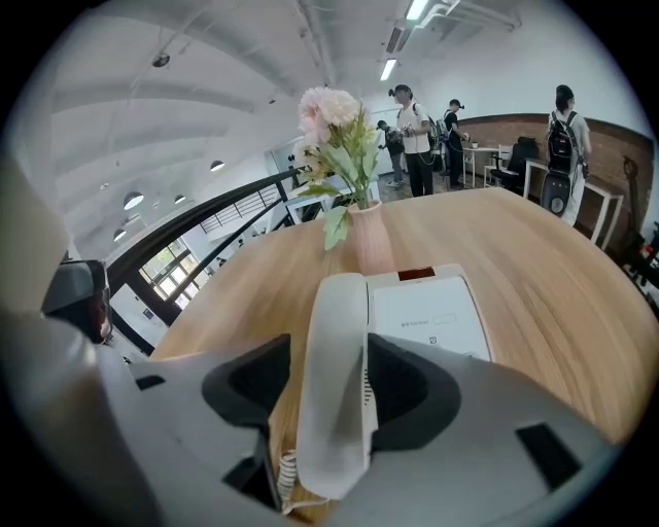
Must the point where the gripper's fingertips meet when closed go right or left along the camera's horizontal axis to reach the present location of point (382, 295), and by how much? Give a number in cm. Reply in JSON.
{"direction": "right", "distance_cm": 6.2}

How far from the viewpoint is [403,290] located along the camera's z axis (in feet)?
0.488

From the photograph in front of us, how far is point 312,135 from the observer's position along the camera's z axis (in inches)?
6.64

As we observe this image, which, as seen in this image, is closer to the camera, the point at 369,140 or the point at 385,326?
the point at 385,326

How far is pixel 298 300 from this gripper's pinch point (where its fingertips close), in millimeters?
189

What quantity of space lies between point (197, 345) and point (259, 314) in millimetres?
174

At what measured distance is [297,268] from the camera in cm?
38.1

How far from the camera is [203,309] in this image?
36.3 centimetres

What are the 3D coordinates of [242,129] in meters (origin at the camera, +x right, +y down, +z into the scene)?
(-3.072, -4.708, 4.119)

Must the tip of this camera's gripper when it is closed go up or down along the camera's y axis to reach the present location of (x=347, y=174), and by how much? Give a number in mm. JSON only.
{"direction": "up", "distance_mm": 172}

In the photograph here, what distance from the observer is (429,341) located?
4.38 inches

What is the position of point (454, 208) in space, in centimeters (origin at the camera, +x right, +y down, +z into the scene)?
(38.0, -16.0, 38.3)

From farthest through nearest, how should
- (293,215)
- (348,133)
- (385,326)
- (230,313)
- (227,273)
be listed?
(293,215)
(227,273)
(230,313)
(348,133)
(385,326)

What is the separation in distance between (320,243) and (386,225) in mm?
195

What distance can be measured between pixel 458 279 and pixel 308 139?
0.243 metres

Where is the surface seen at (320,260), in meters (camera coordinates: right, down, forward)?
(-0.020, -0.001, 0.374)

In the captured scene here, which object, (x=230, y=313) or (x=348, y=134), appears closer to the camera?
(x=348, y=134)

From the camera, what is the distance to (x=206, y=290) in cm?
44.9

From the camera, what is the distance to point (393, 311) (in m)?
0.139

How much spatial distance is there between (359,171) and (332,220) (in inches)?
3.23

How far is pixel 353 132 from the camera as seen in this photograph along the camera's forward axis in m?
0.161

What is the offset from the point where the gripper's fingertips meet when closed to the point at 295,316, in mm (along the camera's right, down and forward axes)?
(-51, 42, 150)

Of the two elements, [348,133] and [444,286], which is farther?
[348,133]

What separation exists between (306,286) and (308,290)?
0.016 meters

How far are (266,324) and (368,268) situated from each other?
0.204 metres

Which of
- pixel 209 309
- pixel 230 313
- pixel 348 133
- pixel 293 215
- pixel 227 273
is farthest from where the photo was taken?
pixel 293 215

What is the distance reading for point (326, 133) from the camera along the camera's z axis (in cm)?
16.6
